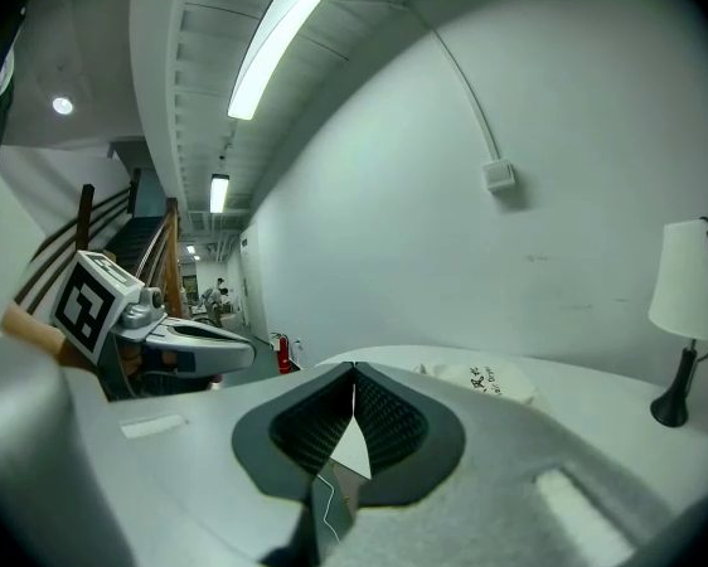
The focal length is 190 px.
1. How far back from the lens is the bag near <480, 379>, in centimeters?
35.2cm
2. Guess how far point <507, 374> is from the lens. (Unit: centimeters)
33.7cm
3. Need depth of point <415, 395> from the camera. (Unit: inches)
2.7in
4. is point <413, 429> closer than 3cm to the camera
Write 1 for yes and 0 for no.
0
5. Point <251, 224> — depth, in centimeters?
291.4cm
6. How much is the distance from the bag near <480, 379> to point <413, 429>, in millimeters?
420mm
